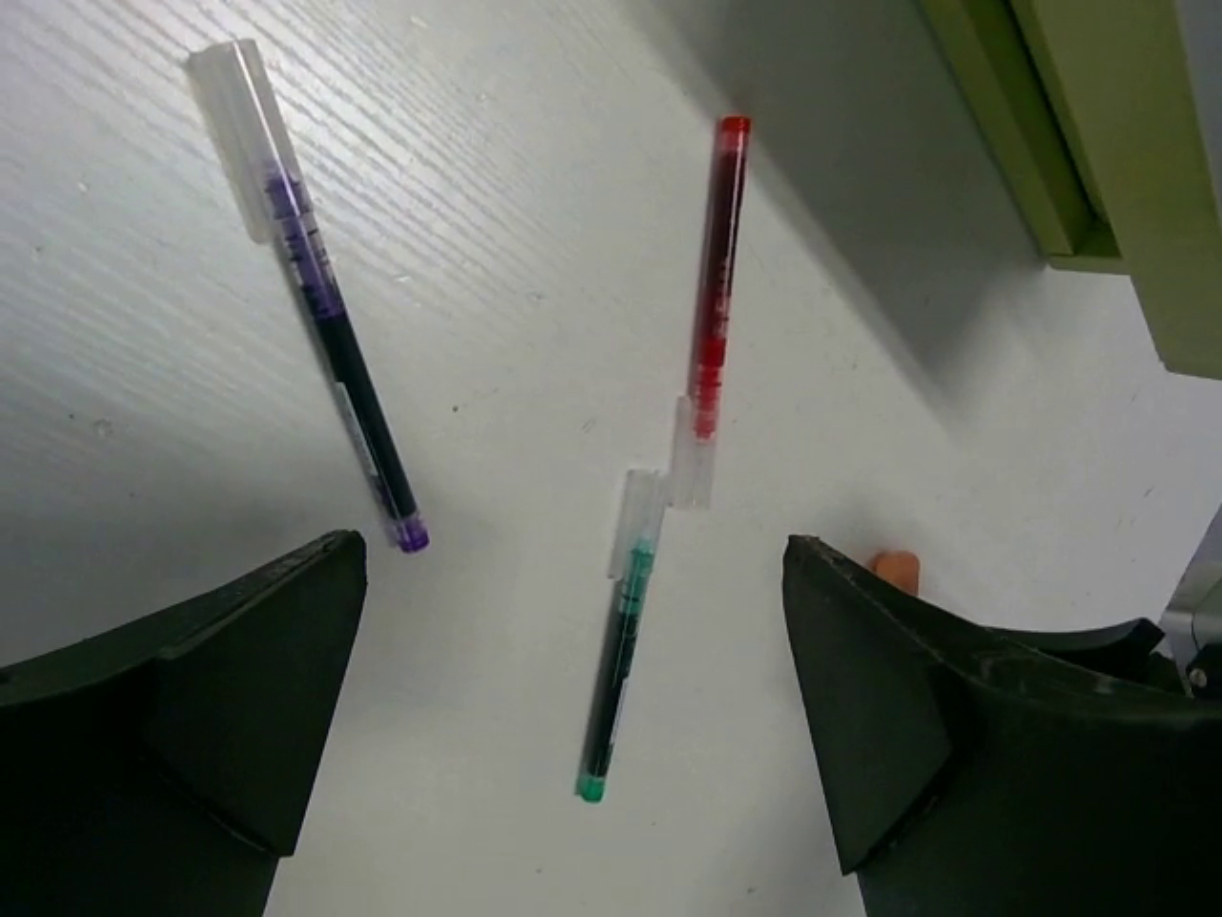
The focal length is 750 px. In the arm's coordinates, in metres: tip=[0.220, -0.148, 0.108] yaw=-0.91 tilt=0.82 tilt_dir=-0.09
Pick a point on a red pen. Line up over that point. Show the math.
Red pen: at (720, 268)
Going straight down, the gripper lands at: (397, 444)
Error right in the picture ~ 0.120 m
Error up in the picture ~ 0.046 m
Picture right, in the arm's axes = (cos(yaw), sin(yaw)) = (cos(-0.91), sin(-0.91)) = (0.614, -0.790)
Picture up, in the arm's axes = (-sin(yaw), cos(yaw)) = (0.790, 0.614)
Move = error right * picture right + error up * picture up = 0.120 * (0.614, -0.790) + 0.046 * (0.790, 0.614) = (0.110, -0.067) m
New position = tip + move = (0.220, -0.148) + (0.110, -0.067) = (0.330, -0.215) m
Distance to move = sqrt(0.110**2 + (-0.067)**2) = 0.129 m
Lined up already (within 0.02 m)? 0.129 >= 0.02, so no
